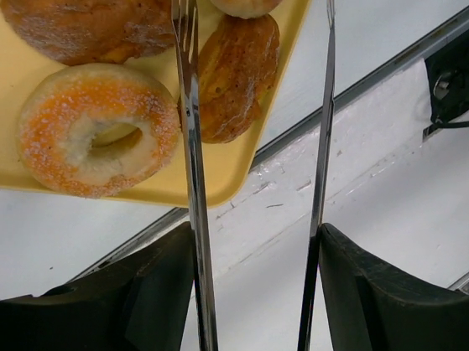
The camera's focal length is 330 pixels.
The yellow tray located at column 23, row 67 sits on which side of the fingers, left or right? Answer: Left
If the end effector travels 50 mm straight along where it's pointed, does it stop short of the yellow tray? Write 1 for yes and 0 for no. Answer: 1
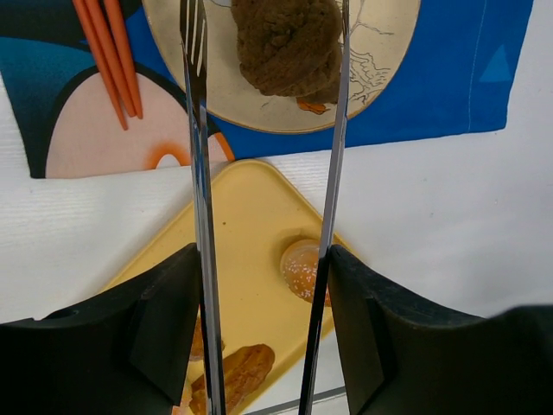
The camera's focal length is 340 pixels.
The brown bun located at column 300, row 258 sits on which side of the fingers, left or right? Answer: Right
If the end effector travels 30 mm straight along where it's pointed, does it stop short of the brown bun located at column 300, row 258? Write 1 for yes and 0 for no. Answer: 1
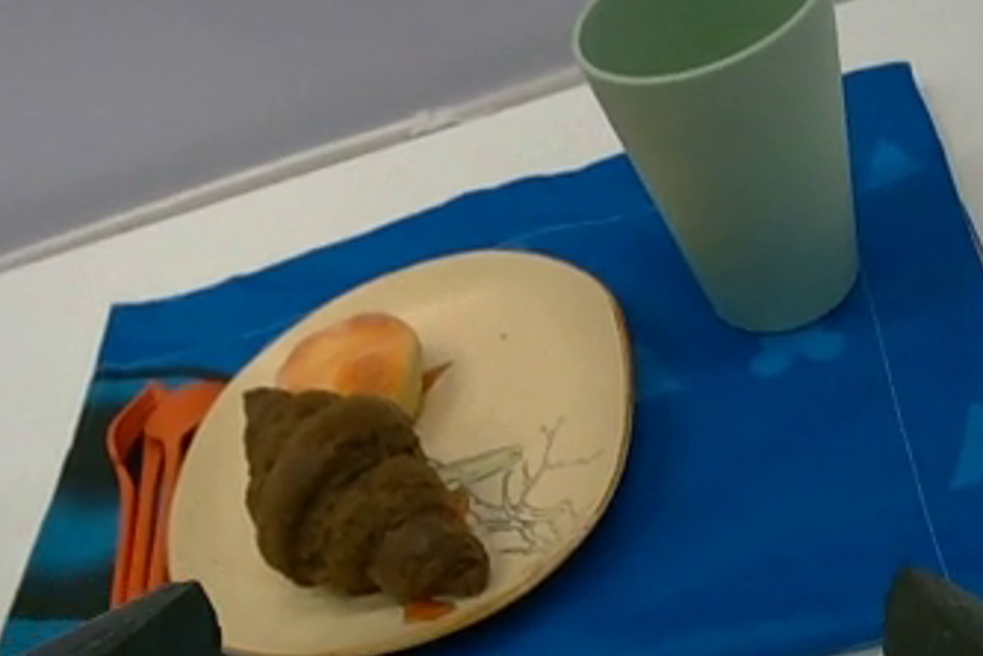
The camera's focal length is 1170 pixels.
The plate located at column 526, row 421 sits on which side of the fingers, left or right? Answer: Left
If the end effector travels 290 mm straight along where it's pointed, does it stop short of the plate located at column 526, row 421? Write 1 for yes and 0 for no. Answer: 0
